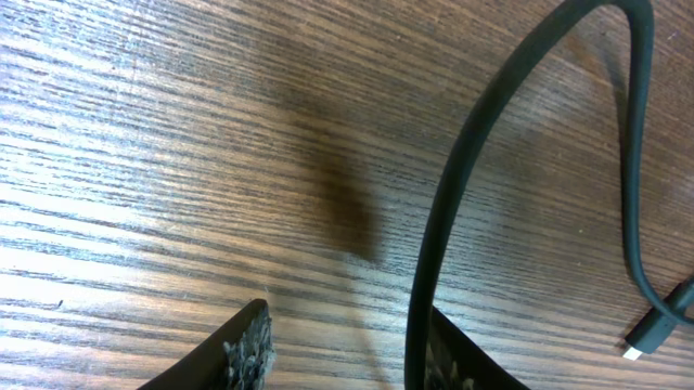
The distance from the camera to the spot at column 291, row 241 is 9.8 centimetres.
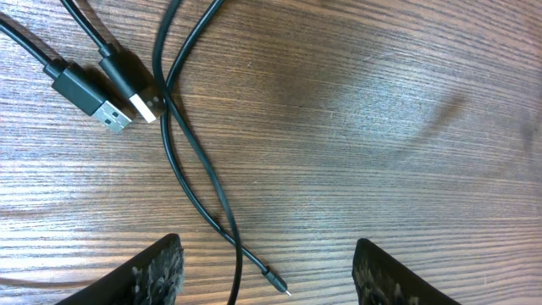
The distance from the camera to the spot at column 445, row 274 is 24.2 centimetres.
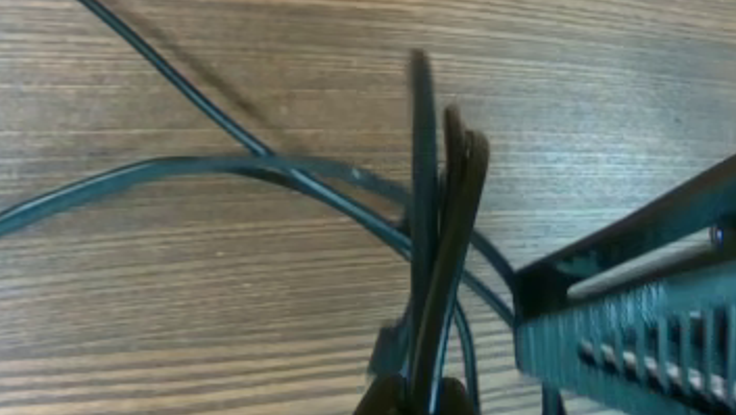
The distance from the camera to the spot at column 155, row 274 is 24.2 centimetres.
